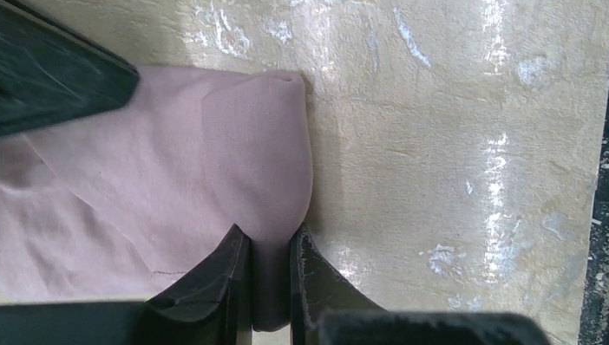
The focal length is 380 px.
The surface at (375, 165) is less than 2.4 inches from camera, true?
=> no
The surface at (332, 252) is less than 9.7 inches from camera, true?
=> yes
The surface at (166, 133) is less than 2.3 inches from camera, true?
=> no
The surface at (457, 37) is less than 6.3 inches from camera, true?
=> yes
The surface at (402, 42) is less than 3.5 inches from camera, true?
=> no
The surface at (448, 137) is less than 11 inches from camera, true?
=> yes
